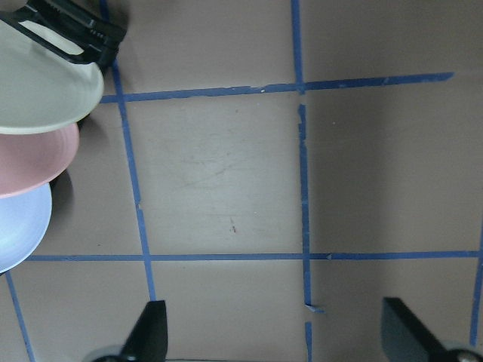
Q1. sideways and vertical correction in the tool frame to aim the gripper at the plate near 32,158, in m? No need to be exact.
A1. Move 0.26 metres to the left and 0.06 metres up.

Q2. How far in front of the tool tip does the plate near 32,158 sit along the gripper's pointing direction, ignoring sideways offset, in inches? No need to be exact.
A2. Around 10 inches to go.

